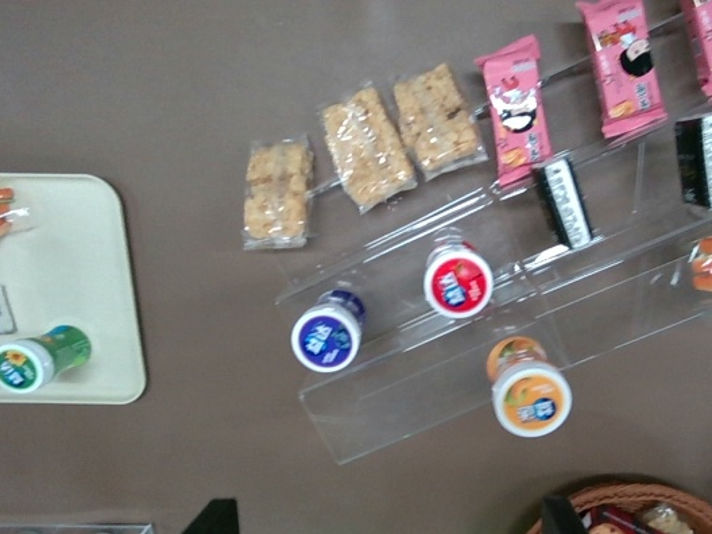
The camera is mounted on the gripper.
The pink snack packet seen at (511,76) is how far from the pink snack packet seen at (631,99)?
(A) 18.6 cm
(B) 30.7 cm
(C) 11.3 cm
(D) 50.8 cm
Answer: C
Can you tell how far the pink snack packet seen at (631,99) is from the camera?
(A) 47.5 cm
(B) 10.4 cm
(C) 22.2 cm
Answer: A
